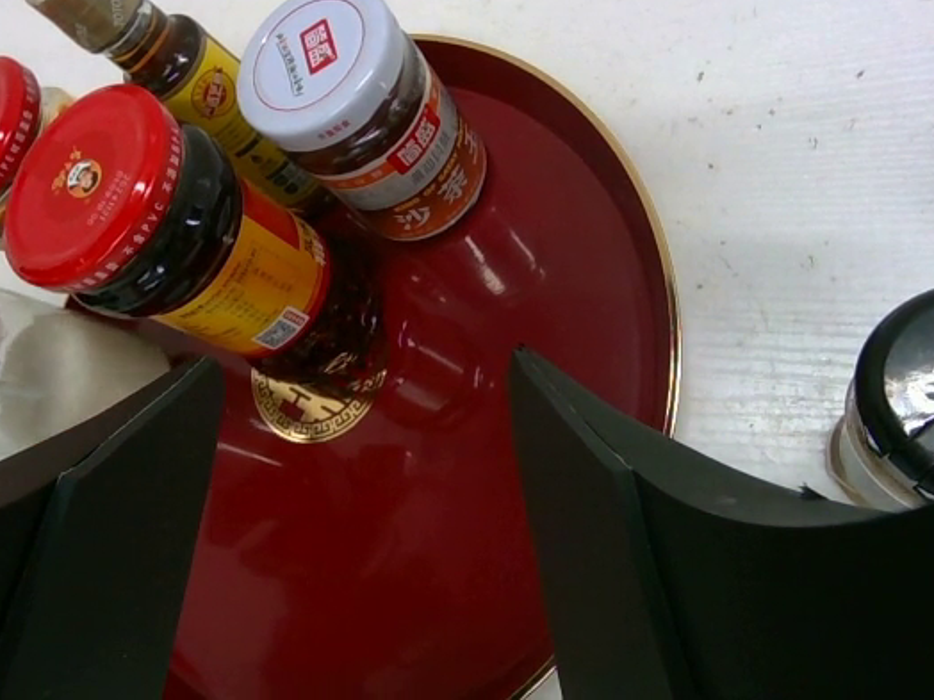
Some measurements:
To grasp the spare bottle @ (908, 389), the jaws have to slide right.
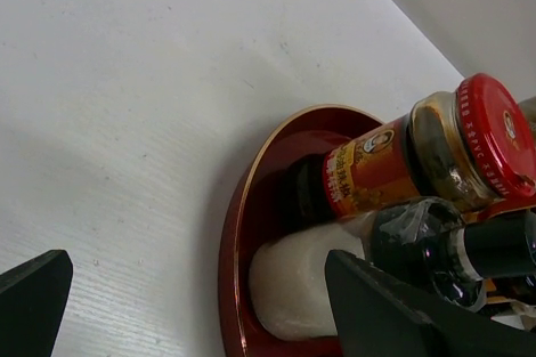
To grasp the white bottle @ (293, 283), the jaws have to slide right.
